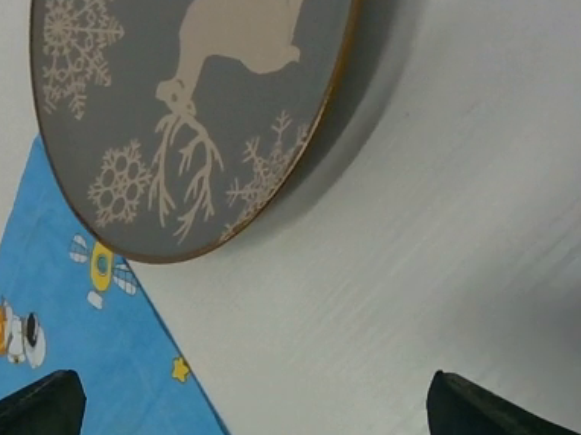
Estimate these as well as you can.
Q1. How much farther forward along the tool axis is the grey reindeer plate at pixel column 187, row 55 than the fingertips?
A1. 16.0 centimetres

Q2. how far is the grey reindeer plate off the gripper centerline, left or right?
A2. left: 2.8 centimetres

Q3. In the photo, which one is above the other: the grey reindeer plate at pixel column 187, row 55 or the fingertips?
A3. the grey reindeer plate at pixel column 187, row 55

